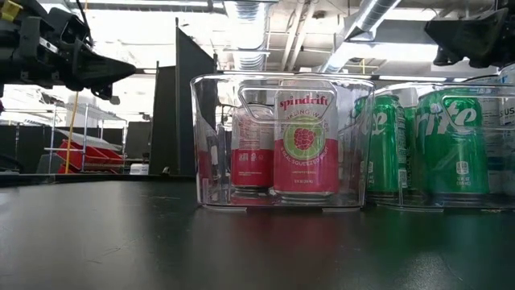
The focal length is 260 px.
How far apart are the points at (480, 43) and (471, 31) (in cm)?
1.9
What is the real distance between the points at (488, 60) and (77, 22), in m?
0.60
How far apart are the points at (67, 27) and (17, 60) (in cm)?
8.1
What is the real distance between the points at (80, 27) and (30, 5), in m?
0.07
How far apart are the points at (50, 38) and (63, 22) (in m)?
0.03
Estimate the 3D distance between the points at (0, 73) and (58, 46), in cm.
9.3
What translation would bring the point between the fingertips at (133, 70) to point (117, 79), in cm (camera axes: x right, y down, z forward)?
-2.4, 1.4, -0.1
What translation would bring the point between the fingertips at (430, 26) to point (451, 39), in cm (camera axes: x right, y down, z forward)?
2.2, 2.2, -1.0
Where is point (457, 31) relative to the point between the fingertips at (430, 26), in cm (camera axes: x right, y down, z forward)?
2.7, 1.3, -1.3
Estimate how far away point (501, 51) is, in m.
0.33
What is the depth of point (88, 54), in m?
0.38
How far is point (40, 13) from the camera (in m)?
0.42
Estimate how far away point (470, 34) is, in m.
0.34
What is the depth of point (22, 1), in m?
0.39
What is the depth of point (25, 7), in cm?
39.3
